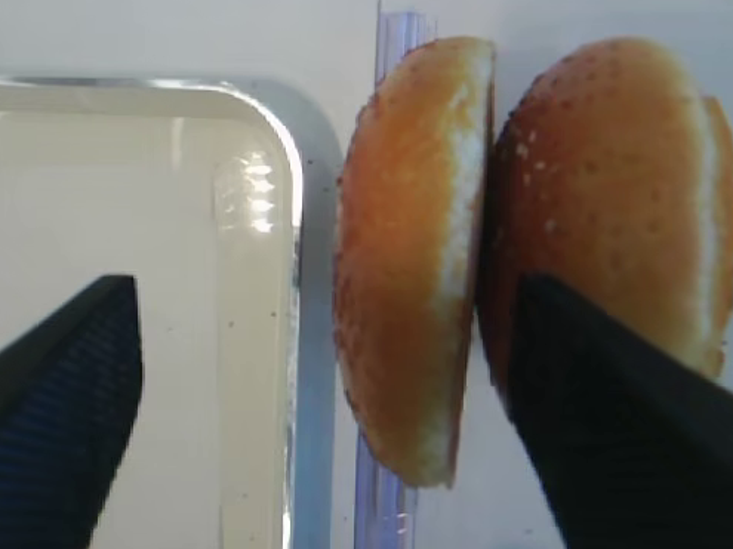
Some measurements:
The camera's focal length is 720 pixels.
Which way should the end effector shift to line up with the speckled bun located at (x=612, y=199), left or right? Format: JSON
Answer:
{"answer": "right"}
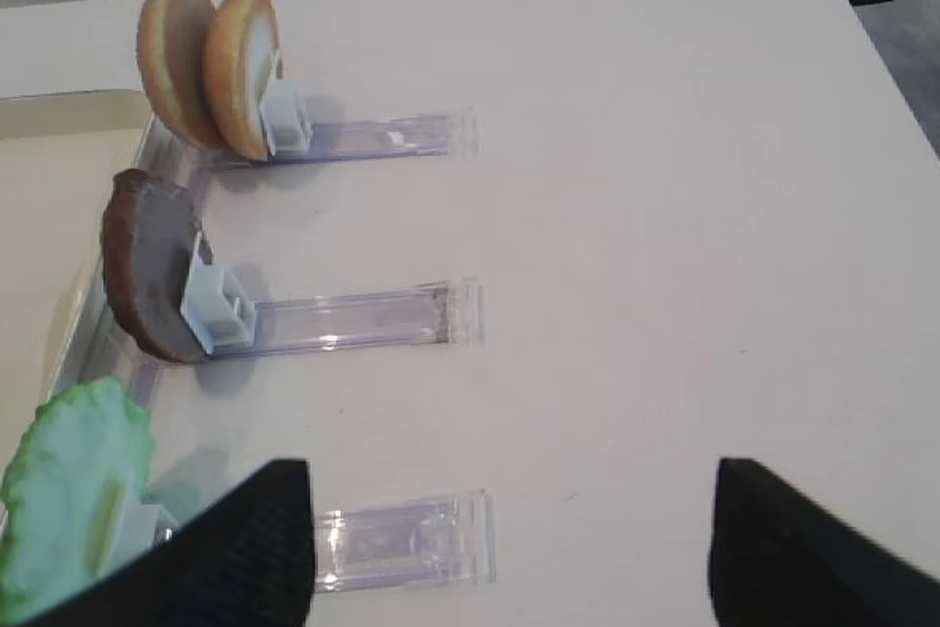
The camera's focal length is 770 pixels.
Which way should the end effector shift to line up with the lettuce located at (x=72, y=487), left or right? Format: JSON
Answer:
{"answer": "left"}
